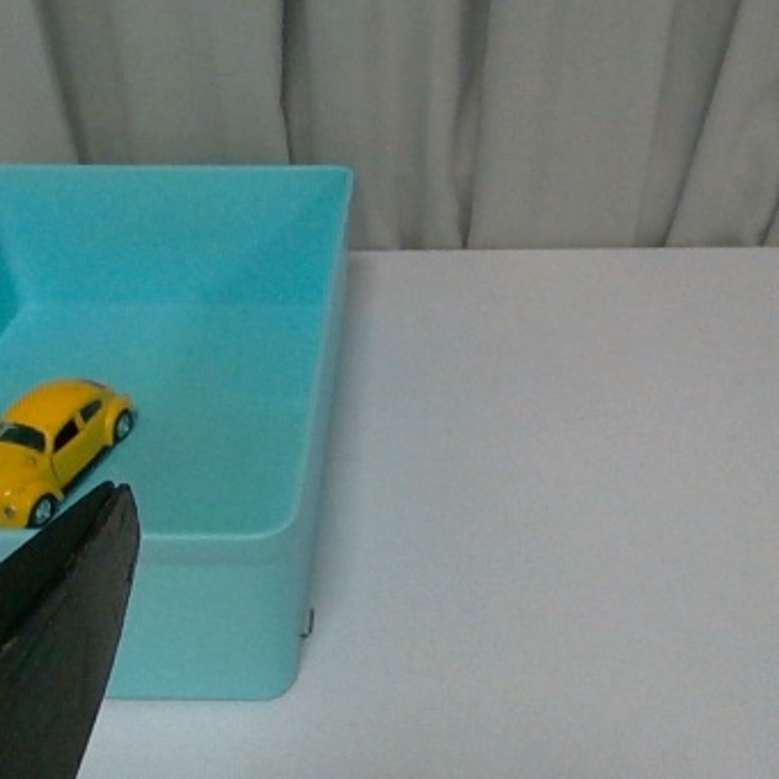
[request] How far forward must the end effector still travel before its fingertips draw even with the yellow beetle toy at pixel (x=44, y=450) in m? Roughly is fine. Answer in a sentence.
[reply] The gripper's remaining advance to be level with the yellow beetle toy at pixel (x=44, y=450) is 0.25 m.
[request] What is the lateral distance, with direction, from the gripper tips to the yellow beetle toy at pixel (x=44, y=450) in m? Roughly is fine. Answer in a sentence.
[reply] For the fingers to line up with the yellow beetle toy at pixel (x=44, y=450), the hand should shift 0.18 m to the left.
